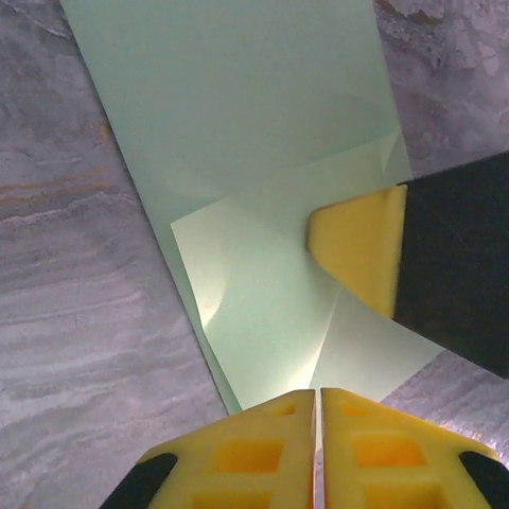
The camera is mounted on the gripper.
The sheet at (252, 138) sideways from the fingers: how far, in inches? left: 0.8
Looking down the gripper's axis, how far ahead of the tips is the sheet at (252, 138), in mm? 59
